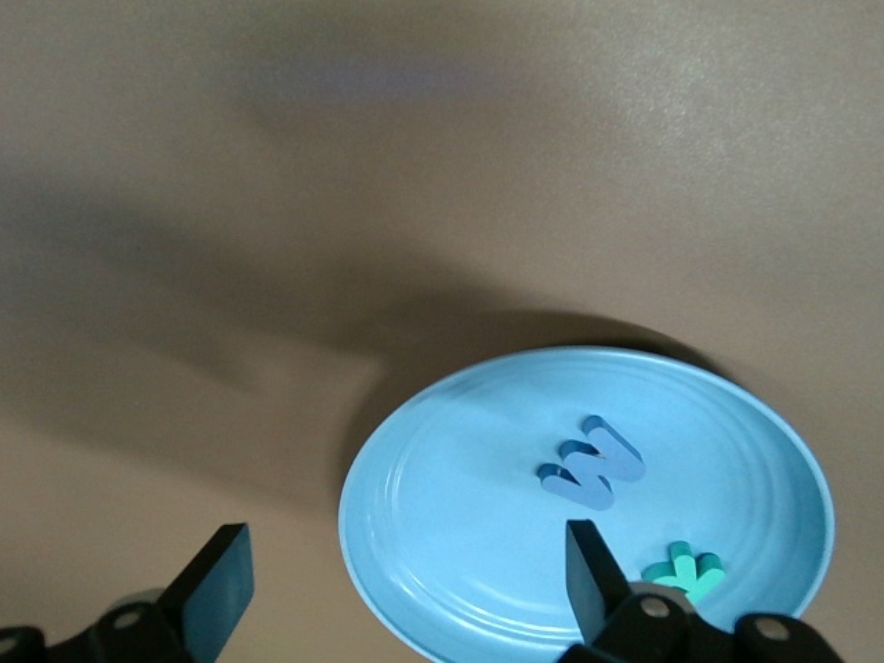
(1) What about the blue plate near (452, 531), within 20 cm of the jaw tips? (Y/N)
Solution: Y
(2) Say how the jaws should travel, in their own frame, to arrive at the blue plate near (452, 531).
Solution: right: 1.5 cm; down: 4.2 cm; forward: 8.0 cm
